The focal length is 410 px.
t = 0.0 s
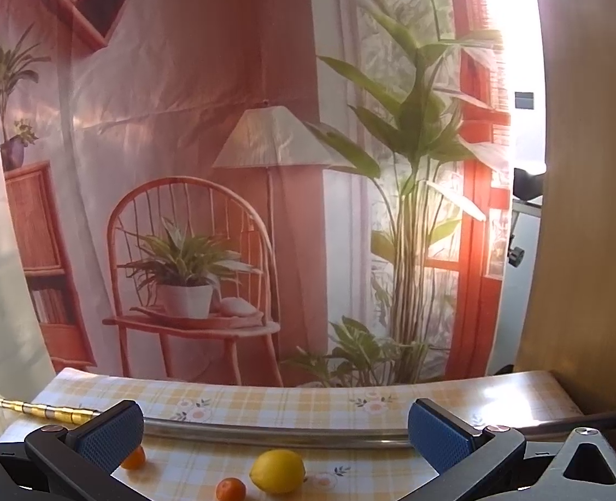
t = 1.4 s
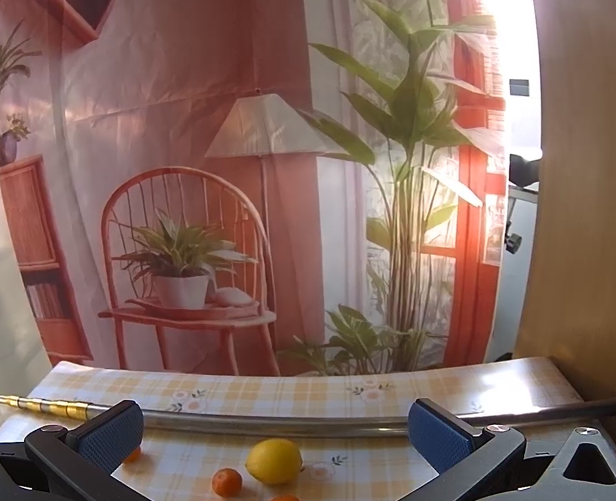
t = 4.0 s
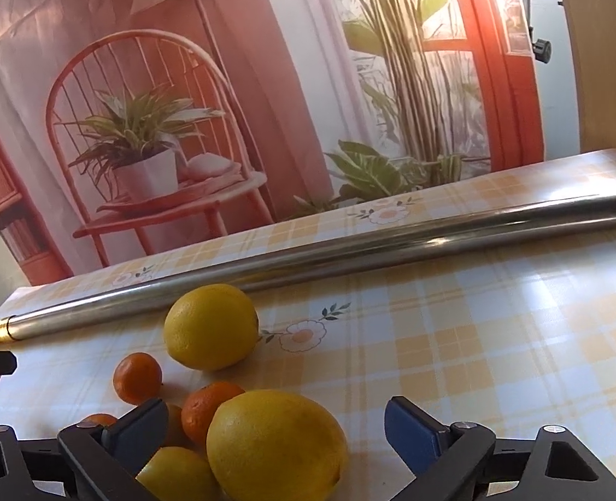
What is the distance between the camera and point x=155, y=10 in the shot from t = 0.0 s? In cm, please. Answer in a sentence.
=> Point x=155, y=10 in the shot from t = 0.0 s sits about 71.6 cm away.
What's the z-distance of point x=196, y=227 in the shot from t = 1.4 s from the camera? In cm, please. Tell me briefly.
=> Somewhere near 85.3 cm.
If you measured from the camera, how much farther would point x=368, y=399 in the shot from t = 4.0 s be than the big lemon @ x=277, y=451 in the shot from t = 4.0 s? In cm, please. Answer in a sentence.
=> I'd say 6.6 cm.
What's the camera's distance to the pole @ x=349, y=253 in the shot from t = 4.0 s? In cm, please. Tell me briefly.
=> Somewhere near 29.0 cm.
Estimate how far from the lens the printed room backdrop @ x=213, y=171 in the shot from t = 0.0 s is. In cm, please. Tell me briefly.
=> Approximately 81.2 cm.
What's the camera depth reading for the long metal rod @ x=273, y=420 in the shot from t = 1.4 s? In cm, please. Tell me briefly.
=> Approximately 48.8 cm.
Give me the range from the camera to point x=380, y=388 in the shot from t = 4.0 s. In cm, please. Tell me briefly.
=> Somewhere near 20.5 cm.
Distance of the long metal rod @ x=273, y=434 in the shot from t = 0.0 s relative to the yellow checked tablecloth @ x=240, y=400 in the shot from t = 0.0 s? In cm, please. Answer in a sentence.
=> My estimate is 12.4 cm.
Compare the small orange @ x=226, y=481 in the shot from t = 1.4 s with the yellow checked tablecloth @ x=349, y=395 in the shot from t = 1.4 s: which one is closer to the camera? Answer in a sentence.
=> That would be the small orange.
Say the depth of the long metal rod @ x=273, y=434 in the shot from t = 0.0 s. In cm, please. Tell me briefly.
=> 48.6 cm or so.
